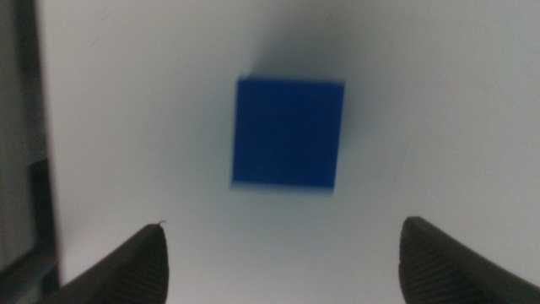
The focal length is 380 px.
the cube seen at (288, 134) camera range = 17.1 centimetres.
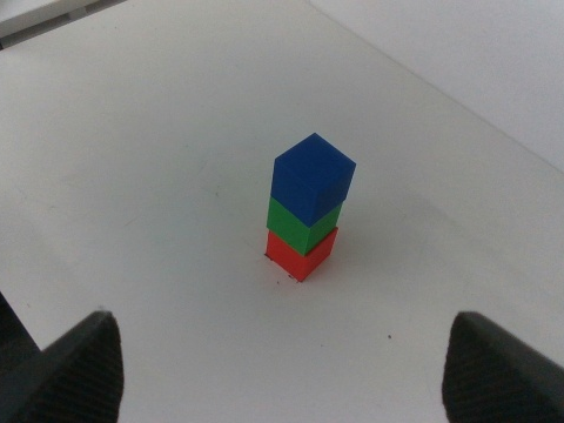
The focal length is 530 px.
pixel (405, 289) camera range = 55.4 centimetres.
